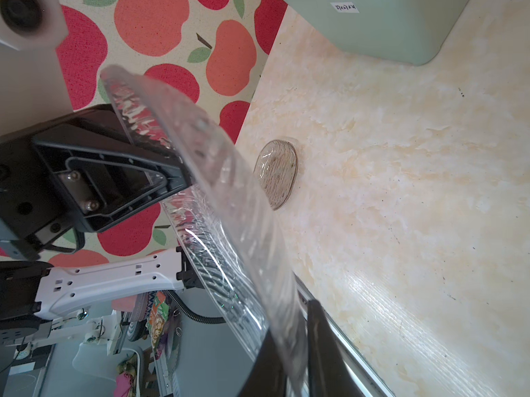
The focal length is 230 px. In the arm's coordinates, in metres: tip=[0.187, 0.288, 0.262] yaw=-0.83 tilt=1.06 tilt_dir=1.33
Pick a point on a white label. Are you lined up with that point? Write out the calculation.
White label: at (346, 7)
Where the gripper would land, going straight down: (448, 283)
Error right in the picture ≈ -0.017 m
Error up in the picture ≈ 0.294 m
Picture right, in the arm's axes = (cos(yaw), sin(yaw)) = (cos(-0.83), sin(-0.83)) = (0.675, -0.738)
Picture up, in the arm's axes = (-sin(yaw), cos(yaw)) = (0.738, 0.675)
Move = error right * picture right + error up * picture up = -0.017 * (0.675, -0.738) + 0.294 * (0.738, 0.675) = (0.205, 0.211) m
New position = tip + move = (0.187, 0.288) + (0.205, 0.211) = (0.392, 0.499) m
Distance to move = sqrt(0.205^2 + 0.211^2) = 0.294 m
Lined up (within 0.02 m)? 0.294 >= 0.02, so no
